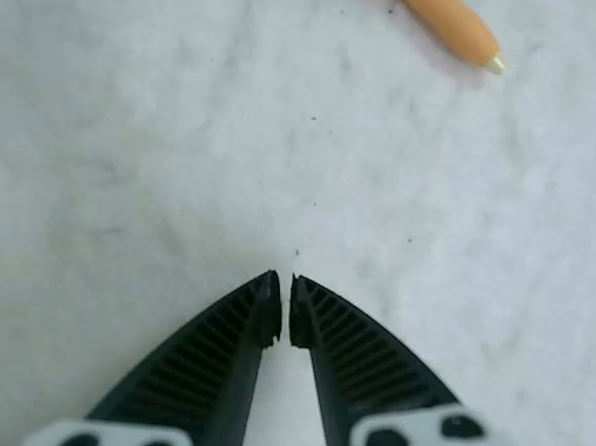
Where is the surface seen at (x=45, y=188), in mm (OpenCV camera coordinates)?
(-80, -11, 152)

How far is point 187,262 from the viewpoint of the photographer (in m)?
0.154

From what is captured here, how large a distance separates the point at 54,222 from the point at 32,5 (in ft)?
0.240

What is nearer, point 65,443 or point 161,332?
point 65,443

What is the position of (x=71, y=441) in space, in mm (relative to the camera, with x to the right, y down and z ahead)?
(-36, 34, 74)

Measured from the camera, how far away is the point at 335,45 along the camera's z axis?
167mm

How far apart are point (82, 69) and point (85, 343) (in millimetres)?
89

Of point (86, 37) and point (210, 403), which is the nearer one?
point (210, 403)

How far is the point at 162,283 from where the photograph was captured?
0.152 m

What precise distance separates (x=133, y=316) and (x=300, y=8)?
0.120 metres

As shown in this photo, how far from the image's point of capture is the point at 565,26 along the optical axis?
171 mm

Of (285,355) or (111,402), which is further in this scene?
(285,355)

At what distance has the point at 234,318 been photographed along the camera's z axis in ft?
0.376

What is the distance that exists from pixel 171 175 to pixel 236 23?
58mm

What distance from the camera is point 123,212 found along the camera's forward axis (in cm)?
15.4

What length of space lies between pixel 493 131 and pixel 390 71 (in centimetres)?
4.4

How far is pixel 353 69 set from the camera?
16.6 cm

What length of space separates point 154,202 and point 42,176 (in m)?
0.035

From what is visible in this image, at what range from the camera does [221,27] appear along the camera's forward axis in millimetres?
164

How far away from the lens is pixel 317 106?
0.164m

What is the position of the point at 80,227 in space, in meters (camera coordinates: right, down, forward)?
(-0.069, 0.002, 0.152)
